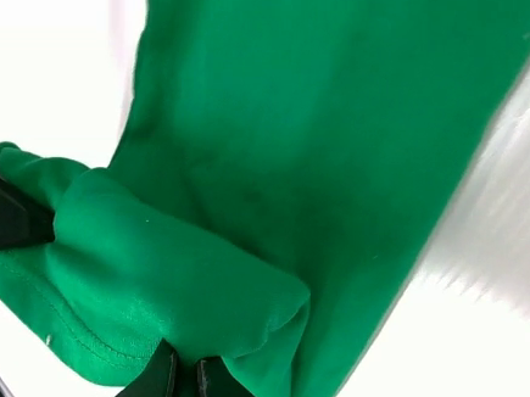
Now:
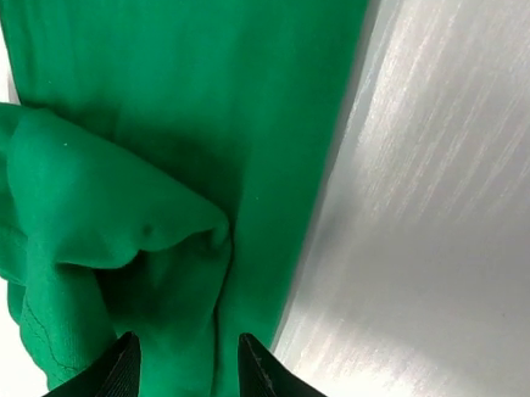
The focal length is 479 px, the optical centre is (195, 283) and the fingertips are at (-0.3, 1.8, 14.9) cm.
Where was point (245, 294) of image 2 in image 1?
[328, 348]
